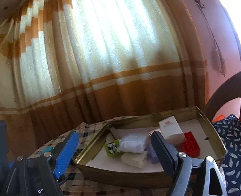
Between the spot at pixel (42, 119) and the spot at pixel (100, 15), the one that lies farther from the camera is the spot at pixel (42, 119).
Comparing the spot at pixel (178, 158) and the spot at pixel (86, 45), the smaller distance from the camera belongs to the spot at pixel (178, 158).
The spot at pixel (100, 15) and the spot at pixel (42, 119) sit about 113 cm from each other.
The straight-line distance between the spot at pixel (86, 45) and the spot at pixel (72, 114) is 48 cm.
